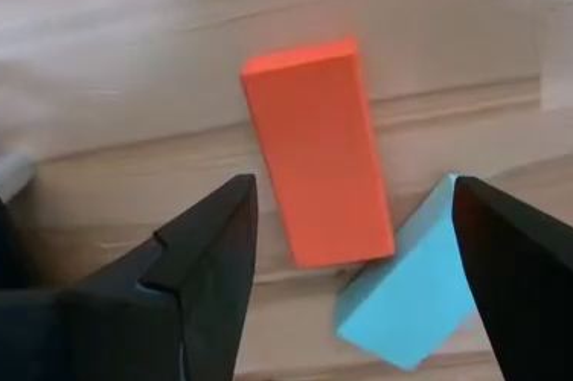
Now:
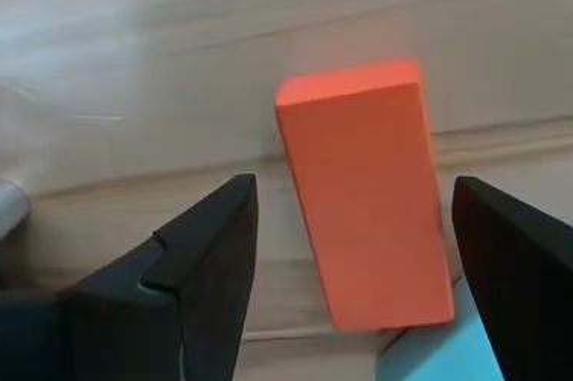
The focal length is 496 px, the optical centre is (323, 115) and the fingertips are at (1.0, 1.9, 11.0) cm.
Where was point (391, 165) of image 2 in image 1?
[335, 123]
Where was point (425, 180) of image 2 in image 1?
[363, 135]
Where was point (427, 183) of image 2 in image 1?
[364, 137]
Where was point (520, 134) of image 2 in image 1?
[443, 100]
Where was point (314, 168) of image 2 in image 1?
[276, 131]
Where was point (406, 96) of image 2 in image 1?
[344, 68]
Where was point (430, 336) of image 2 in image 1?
[378, 269]
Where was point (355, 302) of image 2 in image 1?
[315, 246]
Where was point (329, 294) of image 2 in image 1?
[293, 241]
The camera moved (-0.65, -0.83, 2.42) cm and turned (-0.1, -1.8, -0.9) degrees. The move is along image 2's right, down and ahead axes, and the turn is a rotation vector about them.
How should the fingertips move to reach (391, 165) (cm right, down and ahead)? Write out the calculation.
In image 1: (335, 123)
Lens distortion: small
With the camera's turn undone = (335, 123) rotated by (0.1, 1.8, 0.9) degrees = (350, 122)
Disparity in y = 122 - 165 = -43 px
Pixels from centre = 122 - 115 = 7 px
Depth = (focal length * move down - pixels from centre * move ahead) / disparity = (496 * (-0.83) - 7 * 2.42) / (-43) = (-411.68 - 16.94) / (-43) = -428.62 / (-43) = 10.0 cm
Right of the camera = (x - centre x) * depth / focal length = (391 - 323) * 10.0 / 496 = 1.4 cm
Down from the camera = (y - centre y) * depth / focal length = (165 - 115) * 10.0 / 496 = 1.0 cm
From the fingertips = (right, down, depth) - fingertips = (1.4, 1.0, 10.0) - (1.0, 1.9, 11.0) = (0.4, -0.9, -1.0) cm
Between the fingers? maybe
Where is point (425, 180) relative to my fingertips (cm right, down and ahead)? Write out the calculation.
In image 1: (363, 135)
Lens distortion: small
With the camera's turn undone = (363, 135) rotated by (0.1, 1.8, 0.9) degrees = (378, 135)
Disparity in x = 378 - 425 = -47 px
Pixels from centre = 378 - 323 = 55 px
Depth = (focal length * move right - pixels from centre * move ahead) / disparity = (496 * (-0.65) - 55 * 2.42) / (-47) = (-322.4 - 133.1) / (-47) = -455.5 / (-47) = 9.7 cm
Right of the camera = (x - centre x) * depth / focal length = (425 - 323) * 9.7 / 496 = 2.0 cm
Down from the camera = (y - centre y) * depth / focal length = (180 - 115) * 9.7 / 496 = 1.3 cm
From the fingertips = (right, down, depth) - fingertips = (2.0, 1.3, 9.7) - (1.0, 1.9, 11.0) = (1.0, -0.6, -1.3) cm
Between the fingers? maybe
